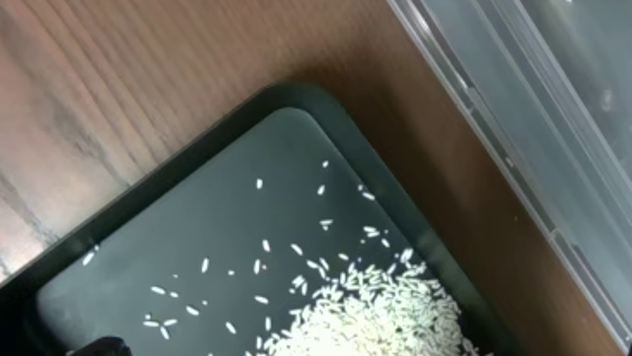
- In this picture, how far from the camera is the spot at pixel (596, 73)?
- Maybe 29.3 centimetres.
- How far is the spot at pixel (467, 292) from me, looking through this camera?
- Approximately 29.6 centimetres.
- How far apart, point to point, are the spot at pixel (391, 237) and the spot at pixel (78, 132)?
- It's about 15.9 centimetres.
- How far is the spot at pixel (474, 35) from where the picture was taken?
- I'd estimate 27.1 centimetres.
- Which is the closer of the two, the spot at pixel (549, 75) or the spot at pixel (78, 132)?
- The spot at pixel (549, 75) sits closer.
- Camera distance of the spot at pixel (391, 237)?
- About 29.0 centimetres from the camera.
- Quick one: depth of the spot at pixel (239, 289)?
- Somewhere near 28.4 centimetres.
